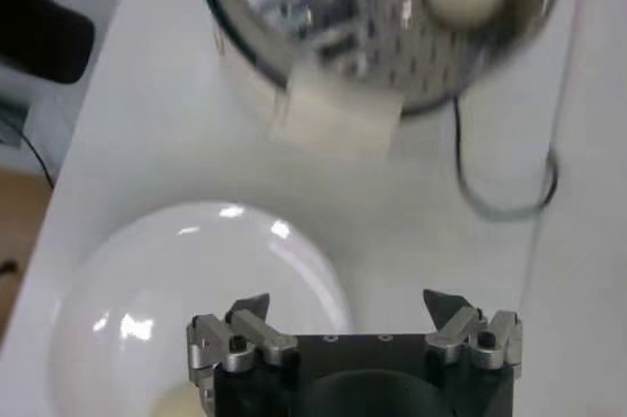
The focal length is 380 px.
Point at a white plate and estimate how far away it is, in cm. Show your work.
Position in the image: (203, 254)
Edge pixels: (49, 357), (312, 246)
Apparent size = √((312 − 49)² + (357 − 246)²) = 285 px
True size ≈ 28.9 cm
Depth = focal length × true size ÷ apparent size = 380 × 28.9 ÷ 285 = 38.5 cm
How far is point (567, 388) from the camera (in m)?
0.513
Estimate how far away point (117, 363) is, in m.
0.401
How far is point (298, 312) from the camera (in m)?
0.437
